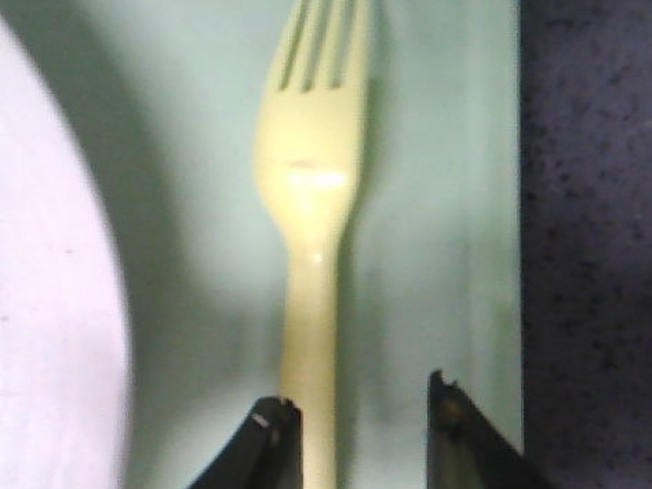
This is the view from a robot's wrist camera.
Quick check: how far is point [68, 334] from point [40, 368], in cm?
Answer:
1.3
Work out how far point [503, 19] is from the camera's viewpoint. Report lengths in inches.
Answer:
6.0
